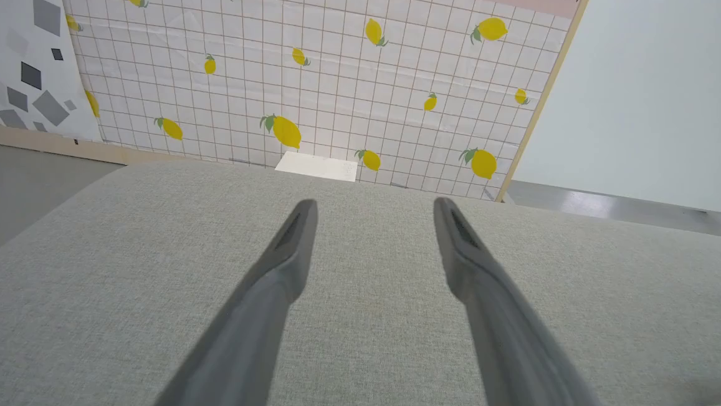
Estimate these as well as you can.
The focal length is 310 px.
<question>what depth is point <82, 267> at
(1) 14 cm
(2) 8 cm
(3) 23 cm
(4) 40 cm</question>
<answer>(3) 23 cm</answer>
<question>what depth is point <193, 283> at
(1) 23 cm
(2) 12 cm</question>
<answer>(1) 23 cm</answer>
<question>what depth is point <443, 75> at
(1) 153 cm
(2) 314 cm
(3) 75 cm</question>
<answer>(3) 75 cm</answer>
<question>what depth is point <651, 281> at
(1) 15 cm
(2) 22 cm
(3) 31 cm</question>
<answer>(3) 31 cm</answer>
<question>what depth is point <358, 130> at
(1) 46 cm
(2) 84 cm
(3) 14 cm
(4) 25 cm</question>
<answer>(2) 84 cm</answer>
